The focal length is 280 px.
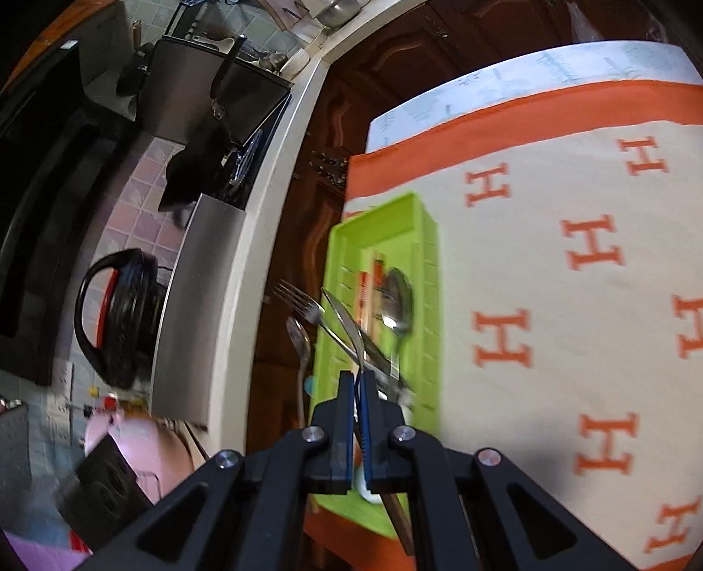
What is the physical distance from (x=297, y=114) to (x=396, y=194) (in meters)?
0.343

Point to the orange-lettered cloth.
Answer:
[581,310]

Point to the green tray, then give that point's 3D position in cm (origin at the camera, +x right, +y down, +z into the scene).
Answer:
[424,283], at (5.9, -0.2, 21.8)

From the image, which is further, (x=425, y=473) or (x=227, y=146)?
(x=227, y=146)

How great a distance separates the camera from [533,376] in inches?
6.38

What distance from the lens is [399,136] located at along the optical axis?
0.376 metres

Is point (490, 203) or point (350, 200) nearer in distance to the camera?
point (490, 203)

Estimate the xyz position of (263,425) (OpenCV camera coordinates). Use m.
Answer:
(-0.130, 0.203, 0.355)

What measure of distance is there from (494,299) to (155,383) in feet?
1.358

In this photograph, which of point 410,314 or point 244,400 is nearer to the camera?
point 410,314

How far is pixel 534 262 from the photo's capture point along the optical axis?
0.616 feet

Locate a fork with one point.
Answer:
(300, 306)

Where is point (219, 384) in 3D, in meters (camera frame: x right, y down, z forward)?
(-0.177, 0.130, 0.324)

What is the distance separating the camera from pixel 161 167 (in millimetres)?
759

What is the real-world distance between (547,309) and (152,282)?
57.4 cm

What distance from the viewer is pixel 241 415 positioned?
0.318 meters

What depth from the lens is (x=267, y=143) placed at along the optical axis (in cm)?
52.8

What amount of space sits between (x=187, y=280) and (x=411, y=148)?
366 millimetres

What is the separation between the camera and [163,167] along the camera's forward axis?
766mm

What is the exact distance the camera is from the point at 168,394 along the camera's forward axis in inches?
11.91

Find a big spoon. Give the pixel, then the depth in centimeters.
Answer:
[397, 301], 25.0 centimeters
